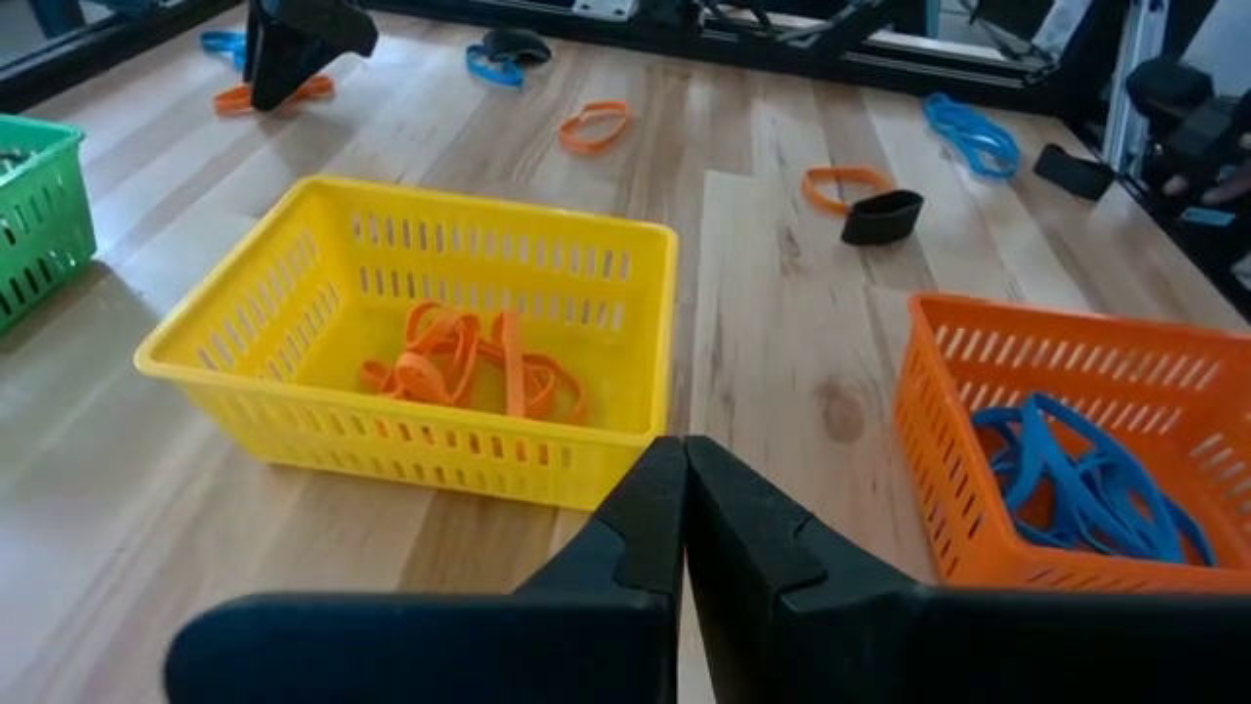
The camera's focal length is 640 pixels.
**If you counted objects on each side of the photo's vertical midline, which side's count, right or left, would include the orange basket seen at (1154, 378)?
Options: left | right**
right

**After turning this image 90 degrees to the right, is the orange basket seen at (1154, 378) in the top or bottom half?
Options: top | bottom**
bottom

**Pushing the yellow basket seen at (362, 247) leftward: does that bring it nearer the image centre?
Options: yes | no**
no

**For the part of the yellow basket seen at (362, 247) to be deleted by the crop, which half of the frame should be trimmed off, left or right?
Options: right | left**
left

